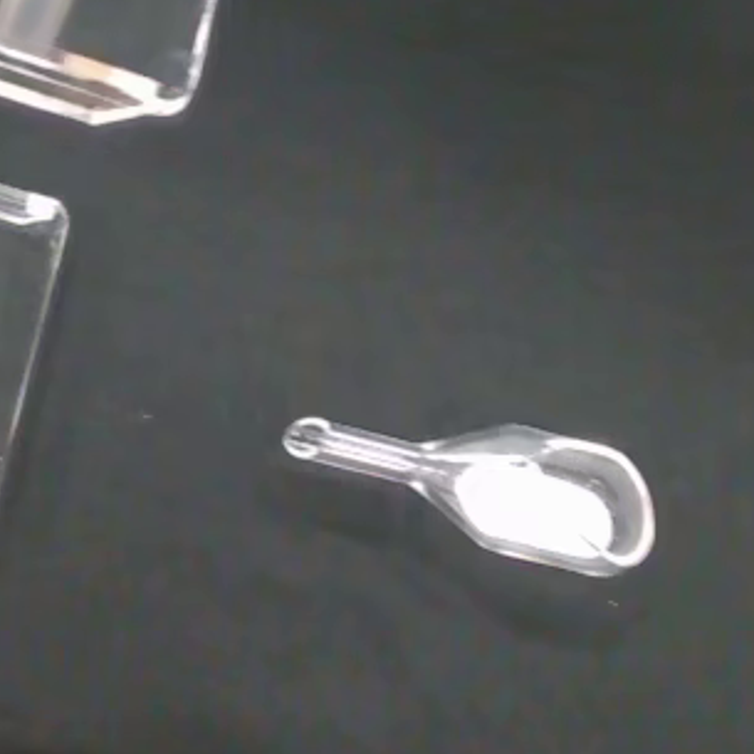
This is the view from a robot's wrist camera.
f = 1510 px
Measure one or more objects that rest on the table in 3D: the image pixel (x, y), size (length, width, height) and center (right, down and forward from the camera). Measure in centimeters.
clear plastic scoop: [522, 493]; [10.4, 3.2, 2.1]; [2.7, 2.9, 42.1] cm

